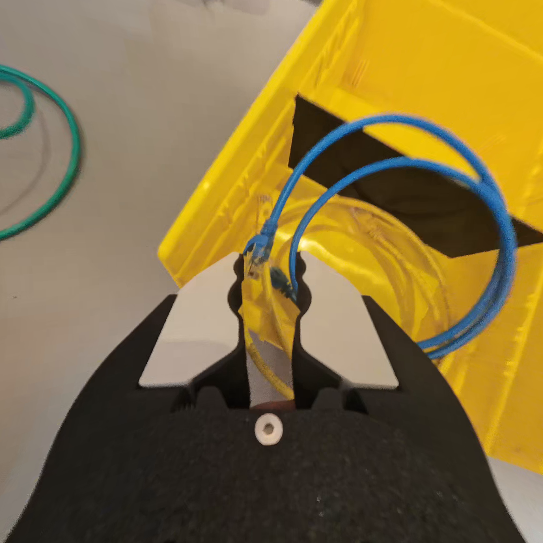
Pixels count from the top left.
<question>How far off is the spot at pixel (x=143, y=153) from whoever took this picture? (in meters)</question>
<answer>0.223 meters from the camera.</answer>
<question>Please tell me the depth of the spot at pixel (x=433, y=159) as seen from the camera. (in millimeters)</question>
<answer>That's 245 millimeters.</answer>
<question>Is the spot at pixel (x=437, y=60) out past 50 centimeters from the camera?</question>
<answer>No</answer>
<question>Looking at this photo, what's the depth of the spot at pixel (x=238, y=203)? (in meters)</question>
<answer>I'd estimate 0.159 meters.</answer>
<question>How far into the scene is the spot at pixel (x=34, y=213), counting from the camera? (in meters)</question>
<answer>Roughly 0.199 meters.</answer>
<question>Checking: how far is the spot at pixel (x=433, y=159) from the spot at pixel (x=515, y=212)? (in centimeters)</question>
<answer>~9.6 centimeters</answer>
